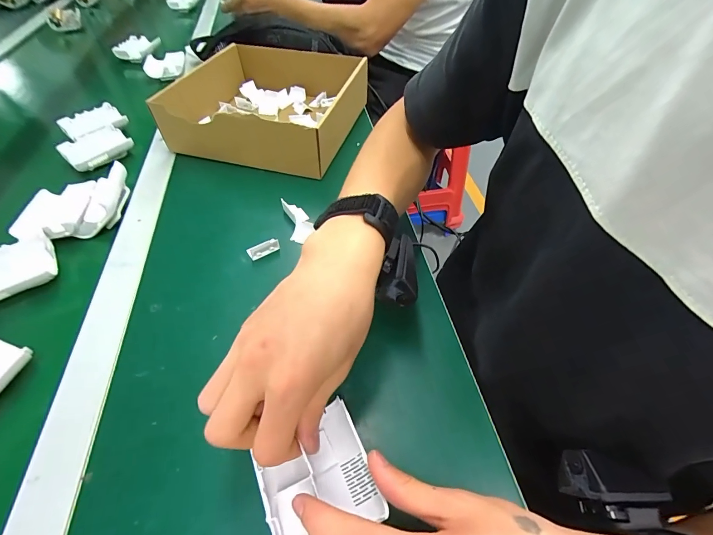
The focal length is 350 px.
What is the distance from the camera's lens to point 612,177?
172mm

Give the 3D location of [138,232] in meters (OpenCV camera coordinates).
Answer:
(-0.250, -0.040, 0.400)

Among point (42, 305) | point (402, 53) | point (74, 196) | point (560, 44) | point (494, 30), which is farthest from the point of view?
point (402, 53)

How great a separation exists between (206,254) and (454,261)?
0.933 ft

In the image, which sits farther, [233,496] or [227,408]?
[233,496]

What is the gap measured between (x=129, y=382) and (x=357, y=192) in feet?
0.80

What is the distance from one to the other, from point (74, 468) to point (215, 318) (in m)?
0.14

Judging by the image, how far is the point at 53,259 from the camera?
14.15 inches

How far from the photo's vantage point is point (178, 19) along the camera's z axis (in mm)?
952

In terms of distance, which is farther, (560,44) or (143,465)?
(143,465)

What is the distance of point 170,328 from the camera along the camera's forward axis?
32.4 cm

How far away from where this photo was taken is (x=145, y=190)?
440mm

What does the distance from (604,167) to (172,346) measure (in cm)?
34.2

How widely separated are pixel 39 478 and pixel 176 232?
0.25 m

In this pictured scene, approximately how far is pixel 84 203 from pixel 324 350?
377 mm

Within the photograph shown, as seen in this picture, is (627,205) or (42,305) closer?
(627,205)

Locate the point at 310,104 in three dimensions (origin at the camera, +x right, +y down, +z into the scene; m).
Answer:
(-0.077, -0.275, 0.585)

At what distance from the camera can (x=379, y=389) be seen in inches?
12.21

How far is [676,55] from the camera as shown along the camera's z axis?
0.15 m

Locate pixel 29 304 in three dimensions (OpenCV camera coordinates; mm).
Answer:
(-328, 38, 350)

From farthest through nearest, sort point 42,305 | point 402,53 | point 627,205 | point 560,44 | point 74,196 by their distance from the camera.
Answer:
1. point 402,53
2. point 74,196
3. point 42,305
4. point 560,44
5. point 627,205

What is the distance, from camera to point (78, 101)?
1.31 m

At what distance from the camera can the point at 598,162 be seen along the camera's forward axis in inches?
7.05
